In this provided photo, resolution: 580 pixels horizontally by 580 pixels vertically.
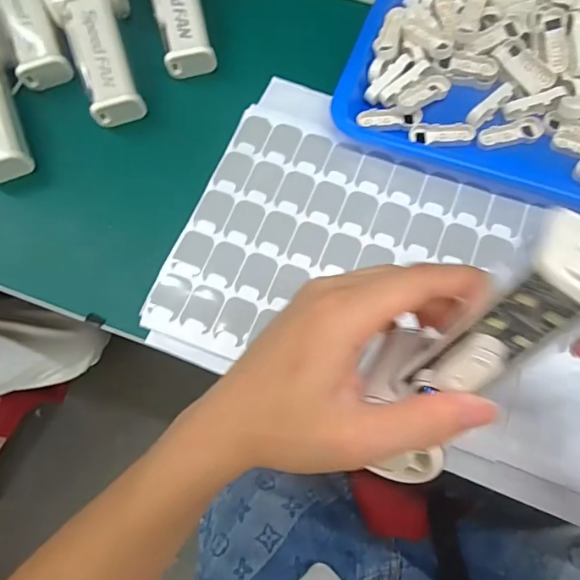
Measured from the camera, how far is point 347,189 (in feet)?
1.21

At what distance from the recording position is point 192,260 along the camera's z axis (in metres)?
0.37

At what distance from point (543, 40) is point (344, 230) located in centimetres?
22.2

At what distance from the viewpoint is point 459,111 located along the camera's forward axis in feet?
1.26

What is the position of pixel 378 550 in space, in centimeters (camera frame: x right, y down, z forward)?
(8.5, 24.7, 45.0)

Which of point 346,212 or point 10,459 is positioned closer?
point 346,212

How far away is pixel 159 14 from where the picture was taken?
0.40 meters

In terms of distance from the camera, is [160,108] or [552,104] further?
[160,108]

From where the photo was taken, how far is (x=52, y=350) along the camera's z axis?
75.4cm

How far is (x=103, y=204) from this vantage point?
1.330 feet

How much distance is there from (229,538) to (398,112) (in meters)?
0.44

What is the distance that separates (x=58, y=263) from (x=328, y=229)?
20.8cm

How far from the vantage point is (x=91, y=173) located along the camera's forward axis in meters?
0.41

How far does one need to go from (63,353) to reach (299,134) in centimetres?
56.4

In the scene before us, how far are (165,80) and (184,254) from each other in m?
0.17

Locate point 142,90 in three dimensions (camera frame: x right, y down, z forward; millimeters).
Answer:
(-125, -173, 421)

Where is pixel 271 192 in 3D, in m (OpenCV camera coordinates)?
(-0.013, -0.077, 0.374)

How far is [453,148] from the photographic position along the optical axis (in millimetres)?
364

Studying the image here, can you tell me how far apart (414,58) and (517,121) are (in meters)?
0.10

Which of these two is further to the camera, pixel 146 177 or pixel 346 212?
pixel 146 177

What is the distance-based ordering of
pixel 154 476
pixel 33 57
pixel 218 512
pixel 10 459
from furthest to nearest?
pixel 10 459
pixel 218 512
pixel 33 57
pixel 154 476

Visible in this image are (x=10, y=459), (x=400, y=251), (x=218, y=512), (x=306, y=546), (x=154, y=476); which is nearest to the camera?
(x=154, y=476)

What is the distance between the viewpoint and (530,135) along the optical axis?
0.36 meters
